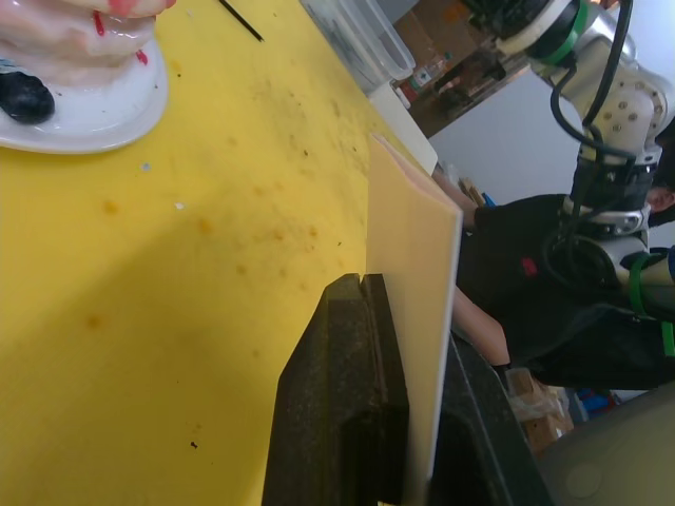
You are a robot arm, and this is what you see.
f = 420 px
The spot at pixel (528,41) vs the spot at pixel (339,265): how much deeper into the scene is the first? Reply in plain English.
Roughly 7.9 cm.
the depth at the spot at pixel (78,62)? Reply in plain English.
The spot at pixel (78,62) sits about 11.8 cm away.
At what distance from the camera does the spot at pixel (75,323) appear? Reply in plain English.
Roughly 10.1 cm from the viewpoint.
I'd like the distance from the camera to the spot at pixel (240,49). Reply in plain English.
Roughly 24.7 cm.
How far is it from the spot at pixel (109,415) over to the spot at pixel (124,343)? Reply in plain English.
1.9 cm or so.
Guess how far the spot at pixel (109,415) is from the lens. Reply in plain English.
Maybe 9.7 cm.
